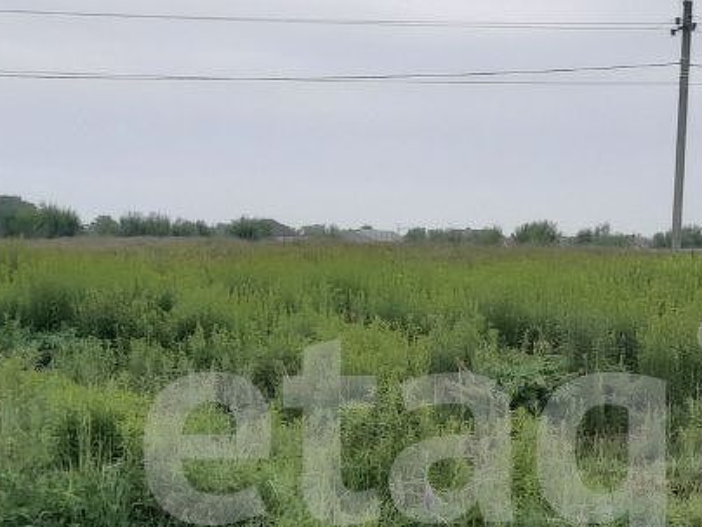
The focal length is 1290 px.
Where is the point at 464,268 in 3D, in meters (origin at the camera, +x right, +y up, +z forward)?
(1.66, -0.07, 18.68)

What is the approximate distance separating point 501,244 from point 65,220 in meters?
12.2

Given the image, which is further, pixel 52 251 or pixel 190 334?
pixel 52 251

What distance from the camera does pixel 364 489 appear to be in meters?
7.76

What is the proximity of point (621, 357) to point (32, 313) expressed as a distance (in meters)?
6.06

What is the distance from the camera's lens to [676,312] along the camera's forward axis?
43.7 ft

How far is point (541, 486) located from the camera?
767cm

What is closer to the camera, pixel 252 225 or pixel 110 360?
pixel 110 360

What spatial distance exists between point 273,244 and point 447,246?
256 inches

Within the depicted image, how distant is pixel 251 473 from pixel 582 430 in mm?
3803

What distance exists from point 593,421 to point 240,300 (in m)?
4.90

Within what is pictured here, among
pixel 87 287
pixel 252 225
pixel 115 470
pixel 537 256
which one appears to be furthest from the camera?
pixel 252 225

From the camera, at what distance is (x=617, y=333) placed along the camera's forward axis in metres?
12.8

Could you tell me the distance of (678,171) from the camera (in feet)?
122

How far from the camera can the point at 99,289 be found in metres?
14.0

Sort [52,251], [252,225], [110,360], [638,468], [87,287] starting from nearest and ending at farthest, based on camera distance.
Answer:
[638,468]
[110,360]
[87,287]
[52,251]
[252,225]

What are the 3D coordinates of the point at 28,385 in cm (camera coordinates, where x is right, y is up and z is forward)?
(-216, -81, 899)

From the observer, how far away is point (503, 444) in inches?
320

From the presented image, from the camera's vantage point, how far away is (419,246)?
94.8 ft

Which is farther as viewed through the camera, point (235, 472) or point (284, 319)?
point (284, 319)

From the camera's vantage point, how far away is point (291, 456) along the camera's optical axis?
8048 mm

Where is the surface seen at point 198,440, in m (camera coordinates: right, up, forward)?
(-0.87, -1.03, 7.68)

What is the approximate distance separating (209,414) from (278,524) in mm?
1721
